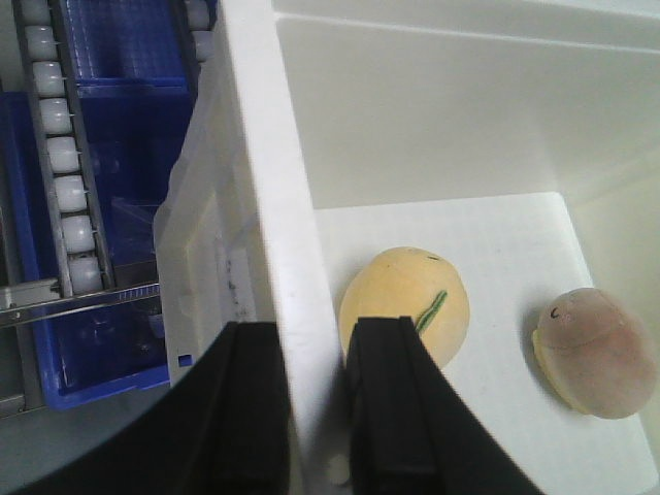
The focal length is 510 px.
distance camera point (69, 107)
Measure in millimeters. about 445 millimetres
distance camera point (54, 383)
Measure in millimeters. about 761 millimetres
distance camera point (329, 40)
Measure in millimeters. about 170 millimetres
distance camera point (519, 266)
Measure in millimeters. about 425 millimetres
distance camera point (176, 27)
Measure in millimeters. about 483 millimetres
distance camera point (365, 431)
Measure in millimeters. about 77 millimetres
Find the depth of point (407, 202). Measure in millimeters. about 403 millimetres
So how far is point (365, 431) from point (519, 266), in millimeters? about 384 millimetres
